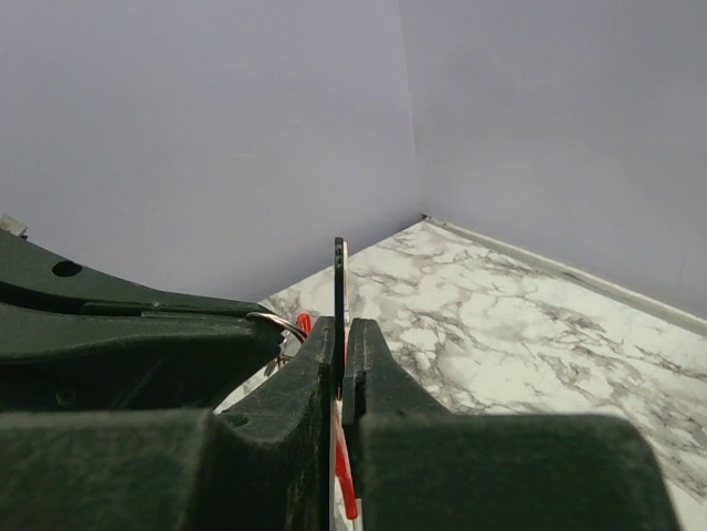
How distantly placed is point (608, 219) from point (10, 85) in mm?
780

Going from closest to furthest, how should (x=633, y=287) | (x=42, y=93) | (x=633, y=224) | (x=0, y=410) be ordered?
(x=0, y=410) → (x=42, y=93) → (x=633, y=224) → (x=633, y=287)

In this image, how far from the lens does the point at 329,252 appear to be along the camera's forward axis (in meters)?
0.919

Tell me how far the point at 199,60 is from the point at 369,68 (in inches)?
11.71

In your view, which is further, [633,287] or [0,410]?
[633,287]

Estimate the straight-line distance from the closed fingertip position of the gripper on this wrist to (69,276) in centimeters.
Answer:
10.1

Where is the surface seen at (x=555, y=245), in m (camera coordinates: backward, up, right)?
(-0.765, 0.033, 0.328)

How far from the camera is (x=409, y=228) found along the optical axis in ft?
3.129

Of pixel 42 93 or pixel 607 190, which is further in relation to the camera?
pixel 607 190

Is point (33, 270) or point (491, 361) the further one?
point (491, 361)

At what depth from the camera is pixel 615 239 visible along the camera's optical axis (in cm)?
66.9

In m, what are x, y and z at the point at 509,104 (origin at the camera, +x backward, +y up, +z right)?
(-0.722, 0.245, 0.239)

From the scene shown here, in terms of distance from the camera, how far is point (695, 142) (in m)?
0.531

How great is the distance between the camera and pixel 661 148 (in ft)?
1.854

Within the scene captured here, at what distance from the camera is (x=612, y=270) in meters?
0.696

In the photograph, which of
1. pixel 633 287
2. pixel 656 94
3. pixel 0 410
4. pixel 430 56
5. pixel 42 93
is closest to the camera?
pixel 0 410

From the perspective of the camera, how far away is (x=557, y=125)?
2.196ft

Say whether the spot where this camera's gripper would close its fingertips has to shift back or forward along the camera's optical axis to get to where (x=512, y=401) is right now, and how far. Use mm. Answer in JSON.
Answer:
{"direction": "forward", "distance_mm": 402}

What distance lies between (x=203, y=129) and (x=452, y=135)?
1.384 ft

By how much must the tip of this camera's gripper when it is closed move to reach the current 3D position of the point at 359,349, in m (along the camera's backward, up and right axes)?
(0.035, 0.000, 0.003)

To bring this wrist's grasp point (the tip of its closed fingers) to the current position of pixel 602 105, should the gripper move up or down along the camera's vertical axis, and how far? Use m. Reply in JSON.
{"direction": "up", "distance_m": 0.225}

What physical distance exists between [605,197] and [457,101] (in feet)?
0.974

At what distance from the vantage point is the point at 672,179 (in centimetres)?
57.0

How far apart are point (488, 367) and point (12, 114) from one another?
25.67 inches

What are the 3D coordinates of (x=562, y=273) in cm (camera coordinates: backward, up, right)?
(-74.8, -1.3, 33.3)

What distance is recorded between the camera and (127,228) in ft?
2.270

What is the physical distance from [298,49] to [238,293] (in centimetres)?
41.1
